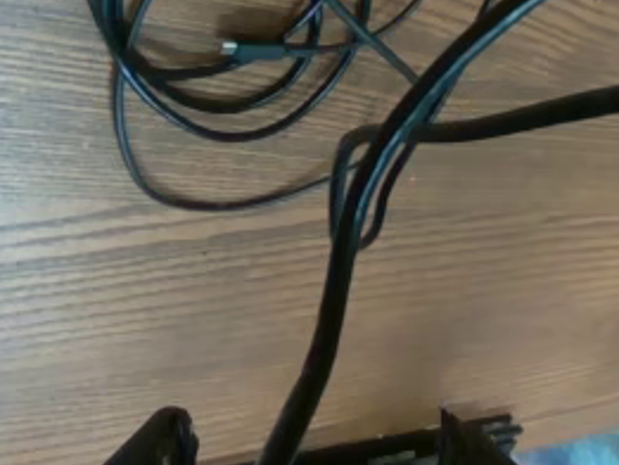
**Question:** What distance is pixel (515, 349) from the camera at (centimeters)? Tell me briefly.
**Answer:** The range from the camera to pixel (515, 349) is 62.4 cm.

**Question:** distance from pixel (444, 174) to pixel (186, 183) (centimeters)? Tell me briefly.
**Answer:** The distance from pixel (444, 174) to pixel (186, 183) is 16.7 cm.

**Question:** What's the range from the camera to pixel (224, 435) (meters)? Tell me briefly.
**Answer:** The distance from the camera to pixel (224, 435) is 0.512 m.

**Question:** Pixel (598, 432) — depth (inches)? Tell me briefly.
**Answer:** Pixel (598, 432) sits 31.1 in from the camera.

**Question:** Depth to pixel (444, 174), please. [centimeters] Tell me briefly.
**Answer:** The camera is separated from pixel (444, 174) by 46.8 cm.

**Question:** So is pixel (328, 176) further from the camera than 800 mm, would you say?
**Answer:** No

